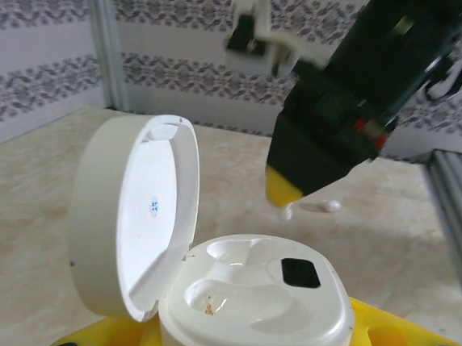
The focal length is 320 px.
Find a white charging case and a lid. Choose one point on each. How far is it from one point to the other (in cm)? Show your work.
White charging case: at (254, 308), depth ~ 6.3 cm
Lid: at (133, 215), depth ~ 6.9 cm
Offset across the image ~ 3.2 cm
Depth offset = 6.9 - 6.3 = 0.6 cm
Total distance = sqrt(offset across the image**2 + depth offset**2) = sqrt(3.2**2 + 0.6**2) = 3.3 cm
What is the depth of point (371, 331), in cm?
6.9
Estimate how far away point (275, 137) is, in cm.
21.1
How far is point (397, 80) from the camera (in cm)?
17.5
